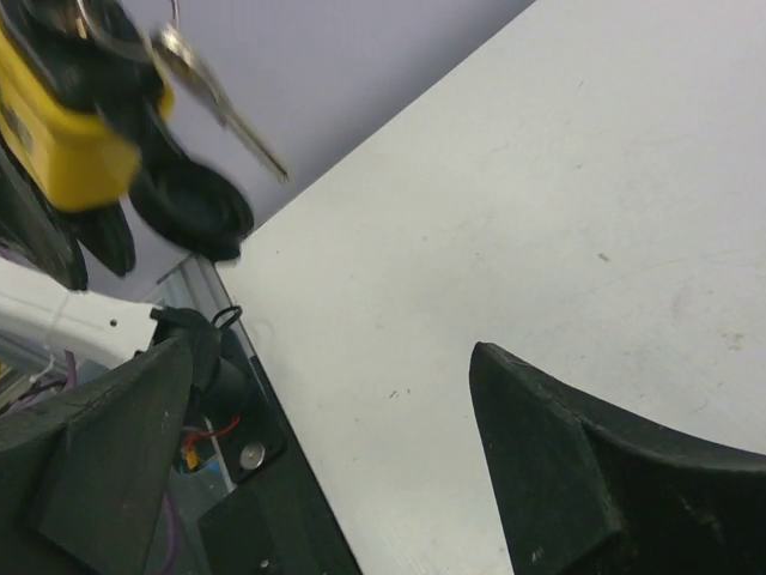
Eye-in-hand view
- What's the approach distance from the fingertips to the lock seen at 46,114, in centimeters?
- 0.8 cm.
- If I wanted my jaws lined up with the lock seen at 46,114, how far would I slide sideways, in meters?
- Left by 0.054 m.
